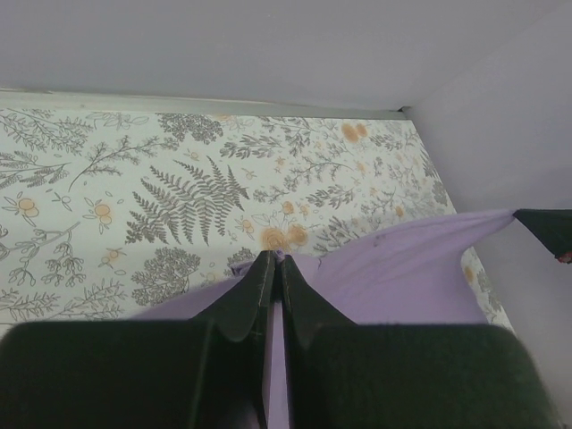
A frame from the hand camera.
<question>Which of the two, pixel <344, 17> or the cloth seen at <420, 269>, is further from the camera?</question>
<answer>the cloth seen at <420, 269></answer>
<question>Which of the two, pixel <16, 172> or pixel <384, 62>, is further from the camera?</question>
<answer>pixel <384, 62></answer>
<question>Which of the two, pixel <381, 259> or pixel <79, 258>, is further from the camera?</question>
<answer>pixel <381, 259></answer>
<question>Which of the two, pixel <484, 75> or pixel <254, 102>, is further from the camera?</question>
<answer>pixel <484, 75></answer>
